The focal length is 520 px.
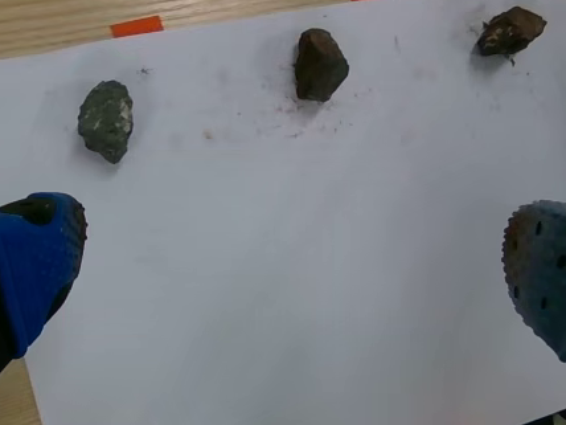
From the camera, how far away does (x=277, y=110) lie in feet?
0.713

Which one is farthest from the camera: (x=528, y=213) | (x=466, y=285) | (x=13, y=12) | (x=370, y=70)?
(x=466, y=285)

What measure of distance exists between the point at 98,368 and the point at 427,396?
15.0cm

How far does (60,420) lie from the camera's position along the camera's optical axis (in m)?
0.197

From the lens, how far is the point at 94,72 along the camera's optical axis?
194 mm

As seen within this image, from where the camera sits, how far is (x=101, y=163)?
0.645 feet

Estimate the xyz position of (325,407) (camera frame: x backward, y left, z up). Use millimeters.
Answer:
(-232, -19, -86)

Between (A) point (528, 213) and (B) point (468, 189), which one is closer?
(A) point (528, 213)

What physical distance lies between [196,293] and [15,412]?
0.084 meters

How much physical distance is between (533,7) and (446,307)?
5.76 inches

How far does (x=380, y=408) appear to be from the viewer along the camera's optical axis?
24.0 centimetres

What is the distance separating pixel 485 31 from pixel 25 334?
0.743 feet

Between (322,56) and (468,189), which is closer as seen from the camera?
(322,56)

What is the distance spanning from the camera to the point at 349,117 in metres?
0.228

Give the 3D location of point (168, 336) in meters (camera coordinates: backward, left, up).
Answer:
(-0.209, 0.047, -0.051)

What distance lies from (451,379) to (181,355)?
12.8 centimetres

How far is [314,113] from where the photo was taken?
8.76 inches

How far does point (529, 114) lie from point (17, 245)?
0.785ft

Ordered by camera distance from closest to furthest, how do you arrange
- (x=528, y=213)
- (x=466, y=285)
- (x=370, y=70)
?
(x=528, y=213), (x=370, y=70), (x=466, y=285)

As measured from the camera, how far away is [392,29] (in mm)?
231

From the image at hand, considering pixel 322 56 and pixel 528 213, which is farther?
pixel 322 56

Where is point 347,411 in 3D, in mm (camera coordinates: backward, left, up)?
(-235, -28, -89)

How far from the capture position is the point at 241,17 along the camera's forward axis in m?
0.211
